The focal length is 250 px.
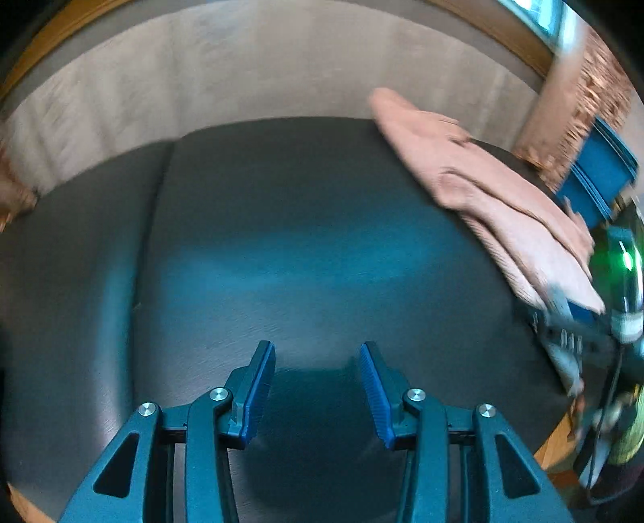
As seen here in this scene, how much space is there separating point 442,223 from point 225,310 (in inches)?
9.11

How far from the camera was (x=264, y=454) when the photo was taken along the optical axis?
12.0 centimetres

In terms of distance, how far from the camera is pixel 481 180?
261 millimetres

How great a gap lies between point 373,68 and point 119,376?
50.6 cm

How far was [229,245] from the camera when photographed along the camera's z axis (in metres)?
0.199

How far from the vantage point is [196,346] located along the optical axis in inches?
5.95

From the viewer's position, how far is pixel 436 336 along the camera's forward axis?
0.566 feet

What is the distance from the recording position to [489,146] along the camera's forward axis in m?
0.436

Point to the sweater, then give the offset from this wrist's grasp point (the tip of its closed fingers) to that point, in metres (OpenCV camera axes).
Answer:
[502, 209], offset (0.230, -0.117, 0.107)

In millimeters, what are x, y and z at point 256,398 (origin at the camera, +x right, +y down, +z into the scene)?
(-23, 45, 80)

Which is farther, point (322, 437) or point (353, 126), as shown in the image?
point (353, 126)

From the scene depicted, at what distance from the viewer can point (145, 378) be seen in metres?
0.132

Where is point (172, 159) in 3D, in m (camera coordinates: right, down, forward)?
(-0.204, -0.163, 0.273)

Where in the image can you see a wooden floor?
(559, 447)

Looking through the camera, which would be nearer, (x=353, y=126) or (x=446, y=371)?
(x=446, y=371)

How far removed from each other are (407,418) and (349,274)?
134 millimetres

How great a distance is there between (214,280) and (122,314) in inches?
3.49

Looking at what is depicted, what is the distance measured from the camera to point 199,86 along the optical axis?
26.5cm

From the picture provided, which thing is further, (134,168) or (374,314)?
(134,168)
